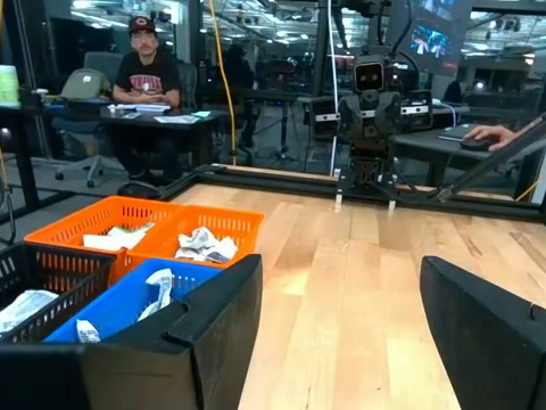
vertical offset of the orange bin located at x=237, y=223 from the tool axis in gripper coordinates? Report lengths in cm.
It's 13.2 centimetres down.
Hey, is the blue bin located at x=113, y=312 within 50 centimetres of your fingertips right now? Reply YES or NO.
YES
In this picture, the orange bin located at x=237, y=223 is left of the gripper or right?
Left for the orange bin located at x=237, y=223.
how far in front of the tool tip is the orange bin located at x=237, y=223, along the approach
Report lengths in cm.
I'd say 36.2 centimetres.
